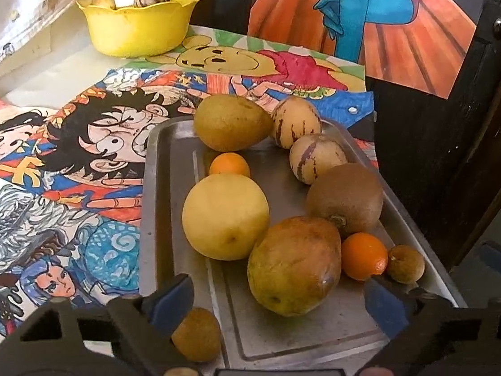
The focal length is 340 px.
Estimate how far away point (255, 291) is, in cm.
17.2
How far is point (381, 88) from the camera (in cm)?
86.1
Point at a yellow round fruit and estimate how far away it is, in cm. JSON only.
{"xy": [225, 217], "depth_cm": 18.8}
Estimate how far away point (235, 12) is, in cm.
76.5
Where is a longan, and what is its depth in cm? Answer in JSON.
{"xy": [196, 334], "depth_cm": 14.8}
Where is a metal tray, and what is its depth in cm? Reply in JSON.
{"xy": [169, 201], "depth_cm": 24.7}
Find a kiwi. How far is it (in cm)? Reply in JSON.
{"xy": [346, 197], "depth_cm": 20.6}
